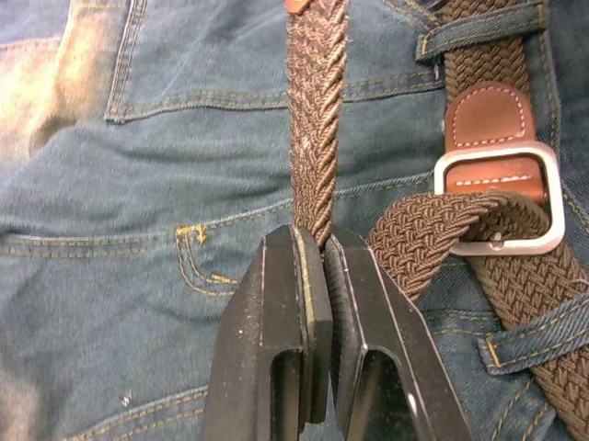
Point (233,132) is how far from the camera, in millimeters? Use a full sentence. Measured from the camera, point (233,132) is 184 mm away.
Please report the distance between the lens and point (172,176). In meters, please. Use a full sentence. Along the camera's viewing axis, point (172,176) is 0.184 m out.
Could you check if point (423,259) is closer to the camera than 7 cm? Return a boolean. False
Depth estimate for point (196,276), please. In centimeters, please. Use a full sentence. Along the camera's viewing axis, point (196,276) is 16.7 cm out.
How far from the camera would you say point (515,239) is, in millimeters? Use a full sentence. From the lens, point (515,239) is about 123 mm away.
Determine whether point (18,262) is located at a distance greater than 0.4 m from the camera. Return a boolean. False
